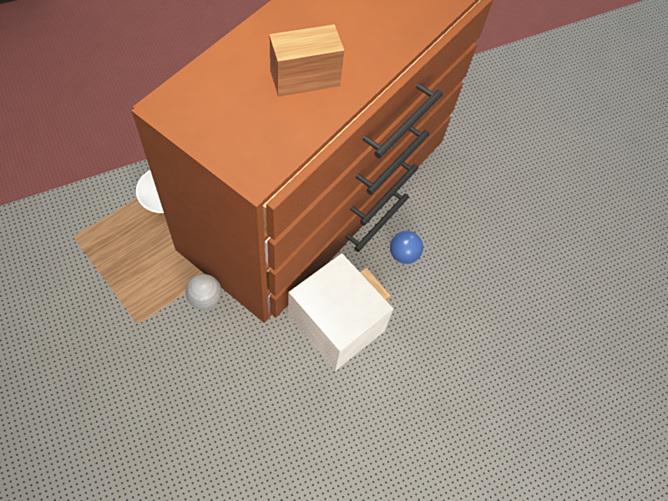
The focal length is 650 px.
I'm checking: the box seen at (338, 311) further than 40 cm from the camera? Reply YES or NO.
YES.
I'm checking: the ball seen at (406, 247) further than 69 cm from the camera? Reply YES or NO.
YES.
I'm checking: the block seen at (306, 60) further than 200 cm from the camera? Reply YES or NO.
NO.
